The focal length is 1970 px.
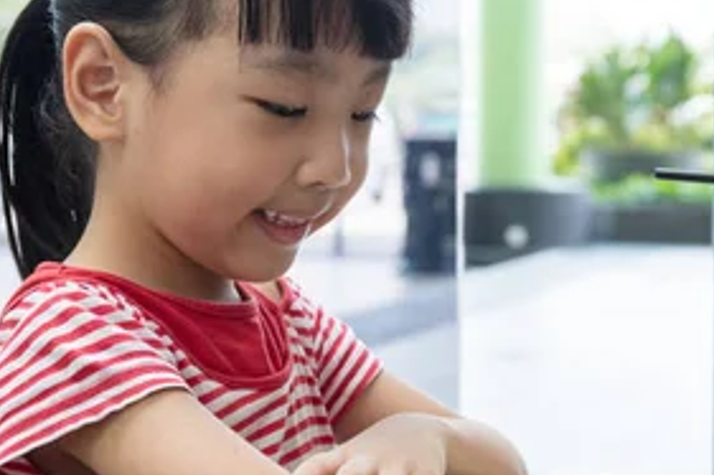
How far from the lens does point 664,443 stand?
4905mm

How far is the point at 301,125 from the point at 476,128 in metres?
6.11

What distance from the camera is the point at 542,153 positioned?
7214 mm

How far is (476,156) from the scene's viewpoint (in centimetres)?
718

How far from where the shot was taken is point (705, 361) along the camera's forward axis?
21.4ft

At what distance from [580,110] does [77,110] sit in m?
9.77

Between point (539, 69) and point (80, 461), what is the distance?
20.0 ft

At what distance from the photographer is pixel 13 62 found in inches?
46.7

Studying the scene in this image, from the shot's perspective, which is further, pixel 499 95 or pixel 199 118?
pixel 499 95

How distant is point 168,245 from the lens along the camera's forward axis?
1.07 m

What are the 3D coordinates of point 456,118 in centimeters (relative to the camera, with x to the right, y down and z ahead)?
(30, -36, 599)

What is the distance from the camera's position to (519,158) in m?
7.07

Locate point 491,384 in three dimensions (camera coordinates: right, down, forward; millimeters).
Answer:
(402, 440, 5884)

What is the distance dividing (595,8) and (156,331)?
36.9ft

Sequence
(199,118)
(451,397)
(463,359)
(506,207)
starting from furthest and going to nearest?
1. (506,207)
2. (463,359)
3. (451,397)
4. (199,118)

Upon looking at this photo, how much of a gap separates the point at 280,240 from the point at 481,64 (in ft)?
19.7

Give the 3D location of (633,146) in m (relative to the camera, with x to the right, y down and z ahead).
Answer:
(1.49, -0.49, 10.57)

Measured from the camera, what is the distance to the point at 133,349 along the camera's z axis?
0.97m

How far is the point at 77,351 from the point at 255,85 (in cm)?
16

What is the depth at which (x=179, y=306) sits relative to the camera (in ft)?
3.53

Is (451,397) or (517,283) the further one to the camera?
(517,283)

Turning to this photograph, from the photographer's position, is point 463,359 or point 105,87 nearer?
point 105,87

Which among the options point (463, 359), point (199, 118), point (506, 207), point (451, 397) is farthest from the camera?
point (506, 207)
